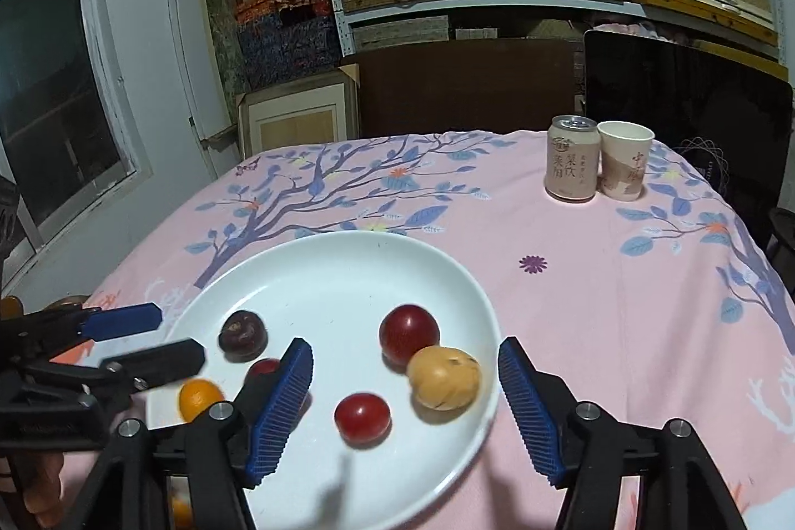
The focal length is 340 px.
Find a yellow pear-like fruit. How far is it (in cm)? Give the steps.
Position in the image: (446, 377)
Edges: (408, 378), (480, 378)
Size in the image = 480 - 408 = 72 px
Physical size ≈ 3.9 cm
Distance = focal length × physical size / size in the image = 340 × 3.9 / 72 = 18.4 cm
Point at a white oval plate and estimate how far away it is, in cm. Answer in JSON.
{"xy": [328, 289], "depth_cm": 29.1}
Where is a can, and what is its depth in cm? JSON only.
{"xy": [572, 136], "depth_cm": 32.4}
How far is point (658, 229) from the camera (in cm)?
29.3
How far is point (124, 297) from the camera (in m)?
0.325
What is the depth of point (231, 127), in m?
1.452
